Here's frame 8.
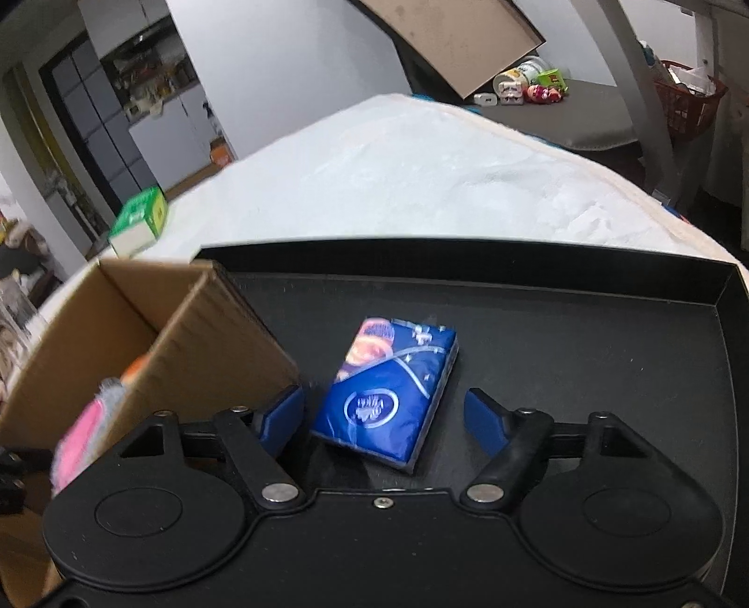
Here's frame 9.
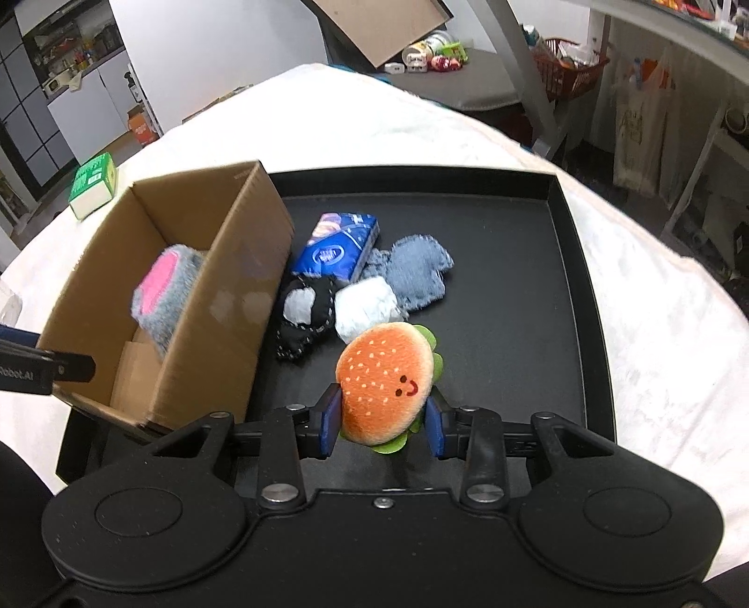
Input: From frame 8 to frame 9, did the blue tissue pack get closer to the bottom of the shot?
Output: No
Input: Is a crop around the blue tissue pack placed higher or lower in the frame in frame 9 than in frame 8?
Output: Higher
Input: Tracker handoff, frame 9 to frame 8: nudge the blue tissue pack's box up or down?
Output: Down
